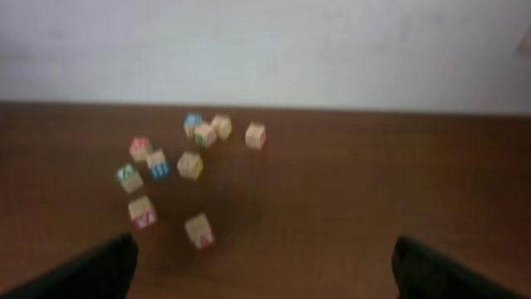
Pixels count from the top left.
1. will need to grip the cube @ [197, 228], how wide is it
3.2 cm
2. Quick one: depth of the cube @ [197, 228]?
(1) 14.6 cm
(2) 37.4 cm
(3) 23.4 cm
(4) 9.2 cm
(2)
